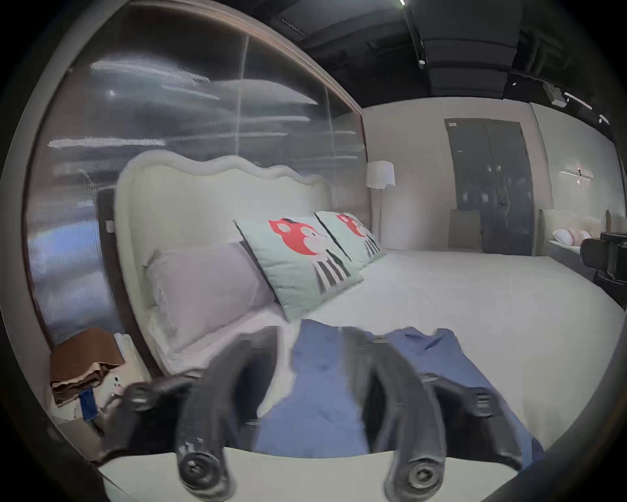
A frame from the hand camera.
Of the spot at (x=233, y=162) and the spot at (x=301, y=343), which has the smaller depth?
the spot at (x=301, y=343)
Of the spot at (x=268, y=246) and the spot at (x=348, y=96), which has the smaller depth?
the spot at (x=268, y=246)
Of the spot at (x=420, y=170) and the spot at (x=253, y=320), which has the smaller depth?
the spot at (x=253, y=320)
